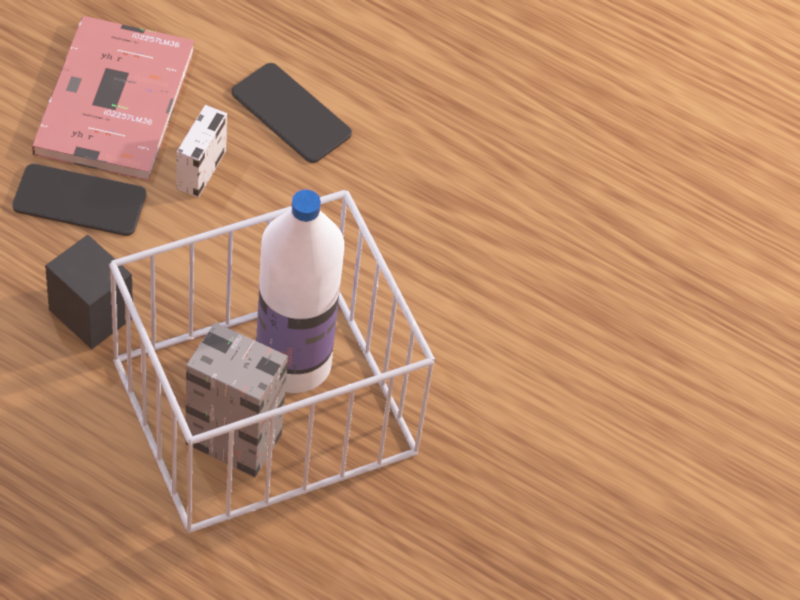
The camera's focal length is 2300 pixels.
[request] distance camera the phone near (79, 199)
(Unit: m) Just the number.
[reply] 2.74
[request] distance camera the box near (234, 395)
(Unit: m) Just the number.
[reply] 2.44
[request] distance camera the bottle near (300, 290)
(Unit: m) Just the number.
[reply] 2.45
